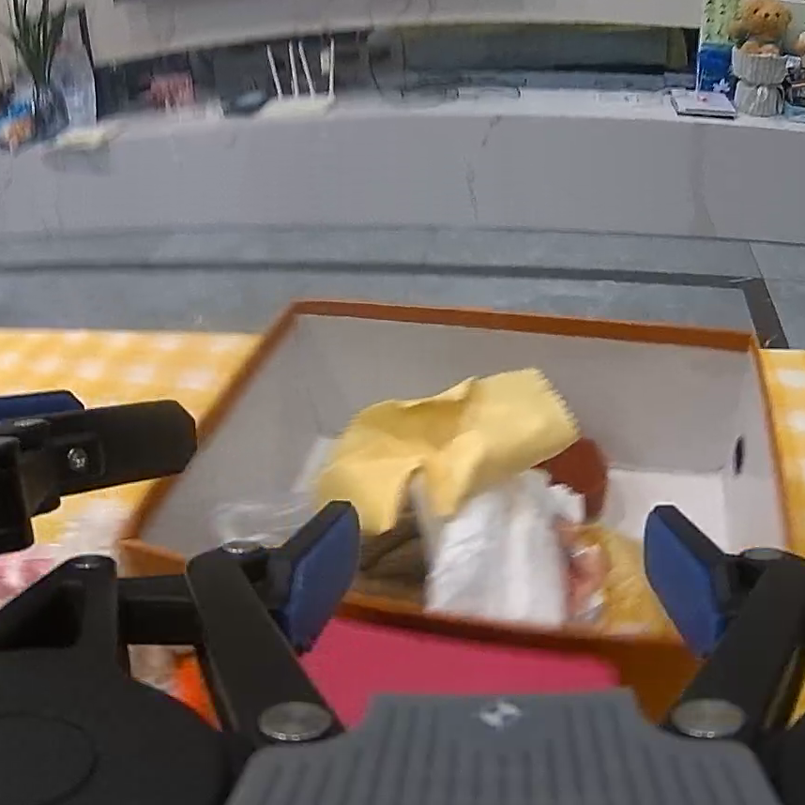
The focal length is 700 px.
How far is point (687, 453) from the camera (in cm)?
44.1
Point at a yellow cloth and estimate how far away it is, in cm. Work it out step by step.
Position in the image: (480, 432)
Endpoints: (317, 484), (573, 419)
Span in pixels = √((573 − 317)² + (484 − 419)²) = 264 px
Real span ≈ 12.2 cm
Depth = focal length × real span ÷ span in pixels = 700 × 12.2 ÷ 264 = 32.3 cm
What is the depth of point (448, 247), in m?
1.683
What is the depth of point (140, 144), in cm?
170.7
